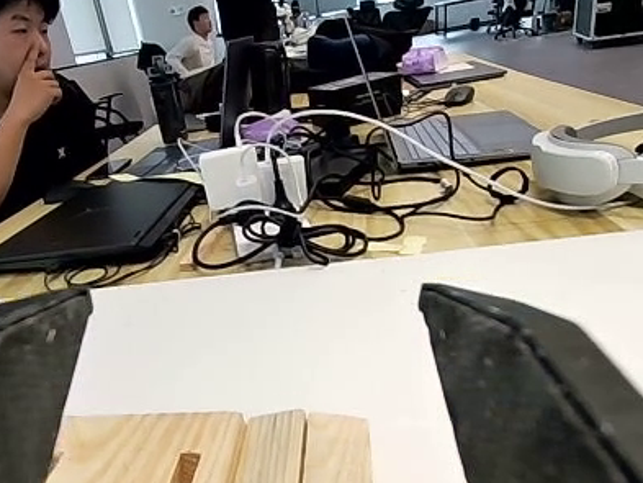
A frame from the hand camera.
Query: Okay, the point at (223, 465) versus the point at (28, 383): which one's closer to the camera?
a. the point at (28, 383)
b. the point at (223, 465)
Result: a.
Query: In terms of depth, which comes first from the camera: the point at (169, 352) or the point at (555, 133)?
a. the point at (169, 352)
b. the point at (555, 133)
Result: a.
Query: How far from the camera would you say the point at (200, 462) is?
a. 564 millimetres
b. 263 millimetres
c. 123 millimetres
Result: b.
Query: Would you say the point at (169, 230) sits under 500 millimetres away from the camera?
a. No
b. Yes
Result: a.
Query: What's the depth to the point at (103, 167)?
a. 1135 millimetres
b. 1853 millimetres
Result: a.
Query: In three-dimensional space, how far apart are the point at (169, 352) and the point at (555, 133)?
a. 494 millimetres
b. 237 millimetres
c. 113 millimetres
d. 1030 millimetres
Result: a.
